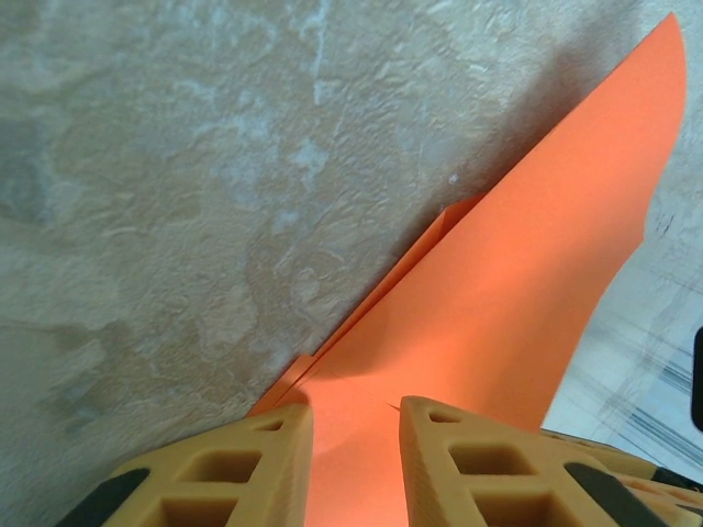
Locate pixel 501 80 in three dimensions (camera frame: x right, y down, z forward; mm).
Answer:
(30, -35, 82)

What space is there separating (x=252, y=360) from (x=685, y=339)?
1.981 ft

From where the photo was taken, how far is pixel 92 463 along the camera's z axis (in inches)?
2.55

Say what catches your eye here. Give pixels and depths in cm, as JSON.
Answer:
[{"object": "paper", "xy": [528, 265], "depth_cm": 12.2}]

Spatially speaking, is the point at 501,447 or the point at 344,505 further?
the point at 344,505

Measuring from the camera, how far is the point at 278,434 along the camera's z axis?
7.5 centimetres

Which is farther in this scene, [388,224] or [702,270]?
[702,270]

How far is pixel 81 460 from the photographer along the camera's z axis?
0.063 metres

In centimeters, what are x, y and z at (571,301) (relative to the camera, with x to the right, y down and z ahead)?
(8.3, 1.5, 15.7)

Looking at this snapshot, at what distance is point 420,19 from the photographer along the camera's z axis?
0.064 meters

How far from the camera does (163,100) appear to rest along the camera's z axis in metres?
0.048

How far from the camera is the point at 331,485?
10.6 centimetres

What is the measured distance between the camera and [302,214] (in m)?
0.068

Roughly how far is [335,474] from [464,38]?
9.9cm

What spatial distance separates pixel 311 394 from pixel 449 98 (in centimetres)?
6.4

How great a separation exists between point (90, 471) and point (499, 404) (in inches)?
4.81

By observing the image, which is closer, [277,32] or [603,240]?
[277,32]

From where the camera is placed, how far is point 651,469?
0.147 meters
